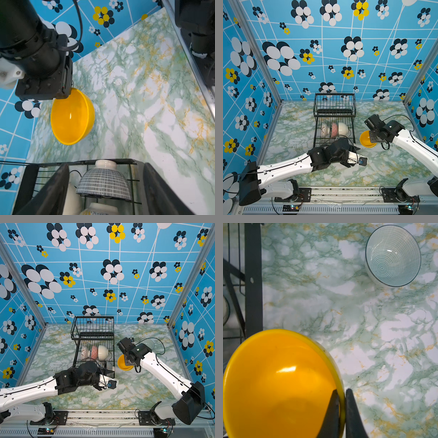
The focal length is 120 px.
<question>I need the distance from the fingertips to the black-and-white patterned bowl at (103, 183).</question>
<answer>5.5 inches</answer>
